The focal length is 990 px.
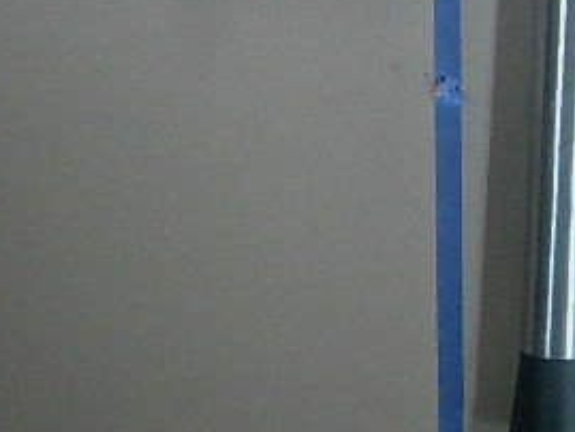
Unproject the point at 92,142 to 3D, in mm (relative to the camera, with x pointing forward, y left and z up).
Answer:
(375, 73, 28)

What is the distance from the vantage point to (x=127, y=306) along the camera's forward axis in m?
0.381

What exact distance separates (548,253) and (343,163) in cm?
8.2

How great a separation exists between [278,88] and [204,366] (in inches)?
4.32

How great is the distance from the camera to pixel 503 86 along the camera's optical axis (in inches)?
14.45

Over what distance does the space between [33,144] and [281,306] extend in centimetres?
11.1

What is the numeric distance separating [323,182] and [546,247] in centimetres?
8.5

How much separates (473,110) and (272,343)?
116 mm

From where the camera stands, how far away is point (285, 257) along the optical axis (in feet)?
1.237

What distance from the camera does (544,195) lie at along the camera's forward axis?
359 mm

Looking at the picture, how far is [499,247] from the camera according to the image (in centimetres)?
37.4

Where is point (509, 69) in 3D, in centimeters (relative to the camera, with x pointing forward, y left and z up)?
(36.6, -8.2, 5.4)

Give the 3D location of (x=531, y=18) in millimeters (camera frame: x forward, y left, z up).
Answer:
(364, -90, 73)

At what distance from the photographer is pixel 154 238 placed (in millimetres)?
378

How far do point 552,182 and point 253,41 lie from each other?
0.397ft

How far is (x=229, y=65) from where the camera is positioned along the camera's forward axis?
37.0 cm

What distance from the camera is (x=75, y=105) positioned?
14.71 inches

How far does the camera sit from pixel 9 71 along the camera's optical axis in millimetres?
373
